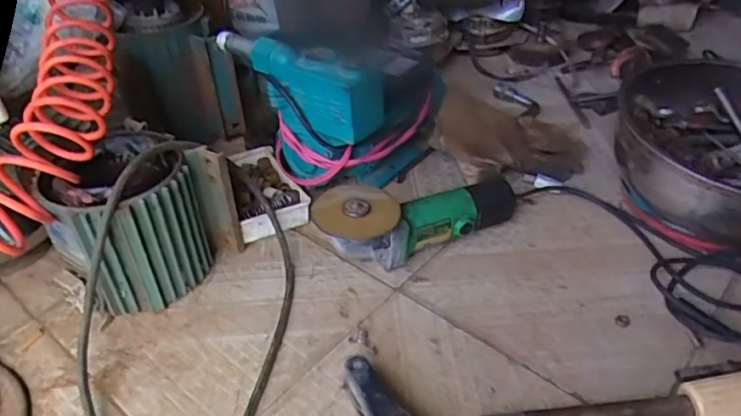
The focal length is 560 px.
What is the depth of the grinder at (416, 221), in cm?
68.6
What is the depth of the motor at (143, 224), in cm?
66.3
